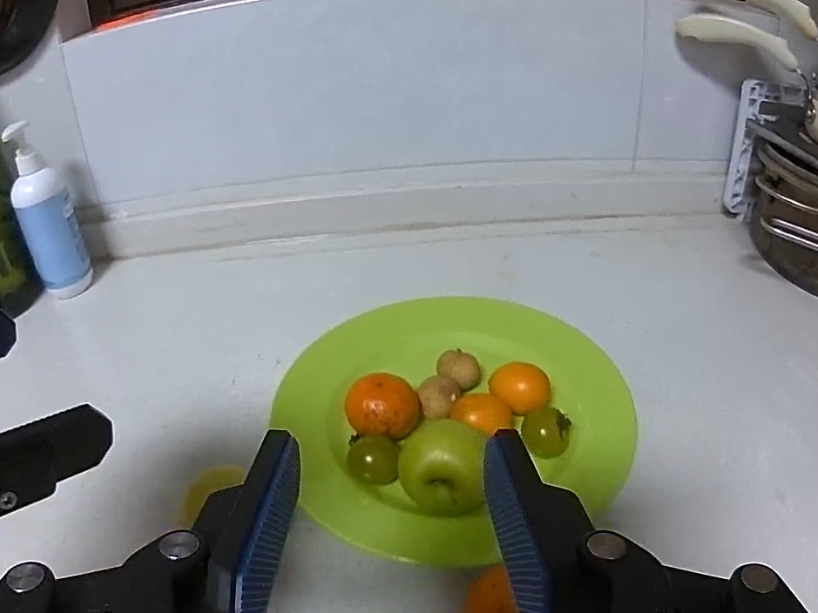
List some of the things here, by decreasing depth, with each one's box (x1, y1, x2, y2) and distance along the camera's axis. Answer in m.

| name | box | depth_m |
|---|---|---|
| green plate | [271, 297, 637, 567] | 0.380 |
| orange fruit | [488, 361, 551, 415] | 0.306 |
| orange fruit | [343, 373, 421, 440] | 0.295 |
| orange fruit | [449, 393, 512, 435] | 0.293 |
| green tomato | [521, 406, 571, 458] | 0.282 |
| green tomato | [348, 435, 399, 486] | 0.278 |
| green apple | [398, 419, 485, 516] | 0.247 |

